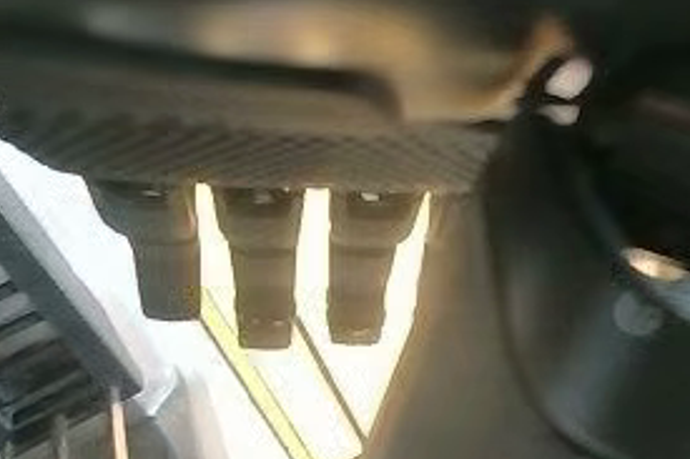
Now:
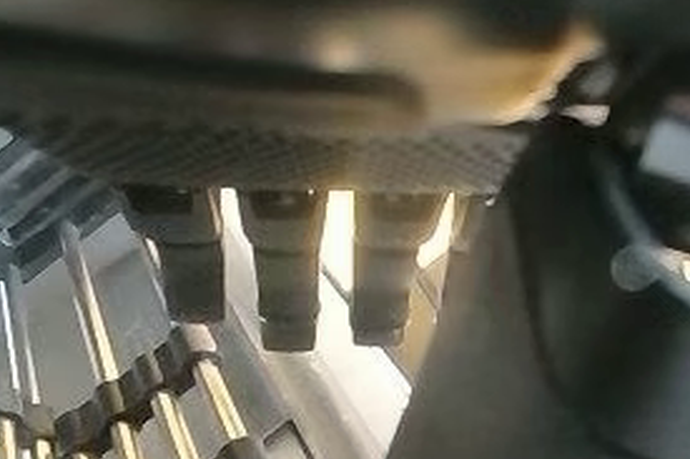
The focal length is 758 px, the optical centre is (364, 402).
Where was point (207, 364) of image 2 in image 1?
out of view
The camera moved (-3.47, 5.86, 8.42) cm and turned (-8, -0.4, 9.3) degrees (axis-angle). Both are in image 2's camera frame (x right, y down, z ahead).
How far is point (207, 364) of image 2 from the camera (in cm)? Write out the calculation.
Match in image 1: out of view, so can't triangulate
Depth by eye ≈ 25.1 cm
